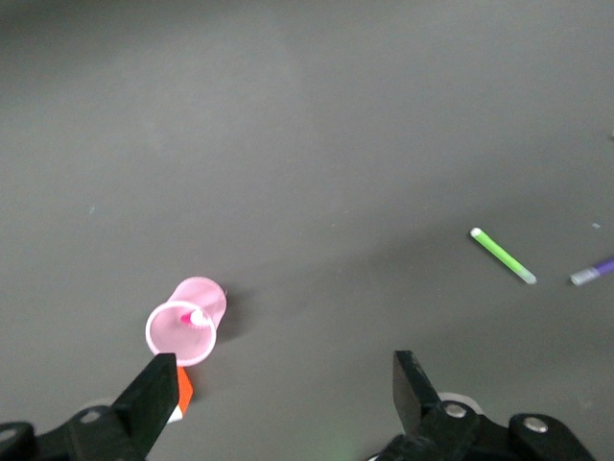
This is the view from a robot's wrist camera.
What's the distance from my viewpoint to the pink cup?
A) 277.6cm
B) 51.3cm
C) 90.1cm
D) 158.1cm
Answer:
B
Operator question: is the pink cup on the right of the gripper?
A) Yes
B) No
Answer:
B
